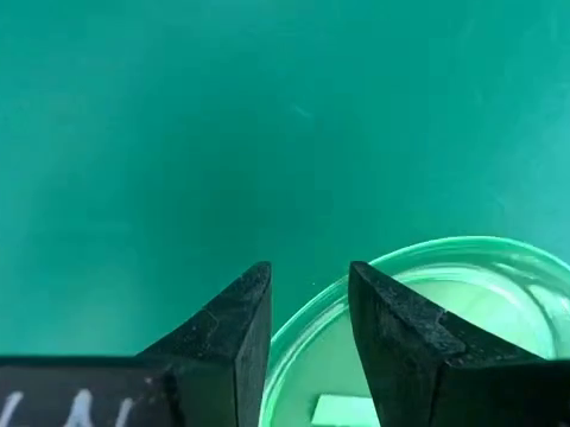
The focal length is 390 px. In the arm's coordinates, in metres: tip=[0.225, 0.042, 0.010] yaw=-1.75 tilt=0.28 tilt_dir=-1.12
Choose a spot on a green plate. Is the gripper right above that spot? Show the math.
Green plate: at (496, 295)
Where the gripper would land: (299, 266)
Gap right in the image ≈ 0.079 m
Gap up in the image ≈ -0.018 m
Image right, in the arm's axes = (cos(yaw), sin(yaw)) = (cos(-1.75), sin(-1.75)) = (-0.178, -0.984)
Image up, in the arm's axes = (-sin(yaw), cos(yaw)) = (0.984, -0.178)
Move = gap right × image right + gap up × image up = 0.079 × (-0.178, -0.984) + (-0.018) × (0.984, -0.178) = (-0.032, -0.075) m
New position = tip + move = (0.225, 0.042) + (-0.032, -0.075) = (0.193, -0.033) m
Length of the move = √((-0.032)² + (-0.075)²) = 0.082 m
Lined up (within 0.02 m)? 0.082 ≥ 0.02, so no
